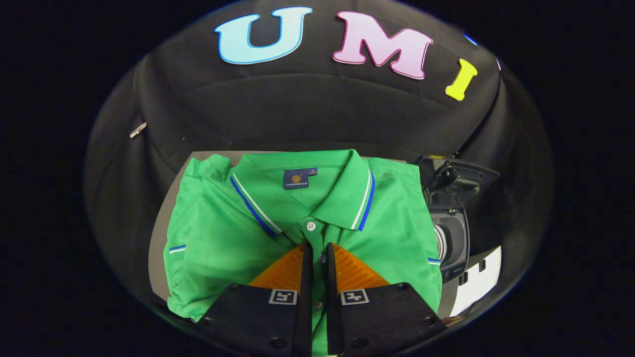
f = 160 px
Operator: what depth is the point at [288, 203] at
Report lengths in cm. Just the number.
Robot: 17.7
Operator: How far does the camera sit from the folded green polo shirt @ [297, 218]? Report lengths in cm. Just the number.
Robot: 16.6
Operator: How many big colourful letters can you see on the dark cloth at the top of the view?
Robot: Three letters
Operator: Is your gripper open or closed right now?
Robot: It looks slightly open, with a narrow gap between the two fingers.
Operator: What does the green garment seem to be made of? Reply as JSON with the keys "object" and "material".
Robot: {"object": "green garment", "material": "fabric"}
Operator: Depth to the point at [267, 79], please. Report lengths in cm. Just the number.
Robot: 42.5
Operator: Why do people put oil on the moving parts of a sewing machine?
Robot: Oil reduces friction and wear so the parts move smoothly.
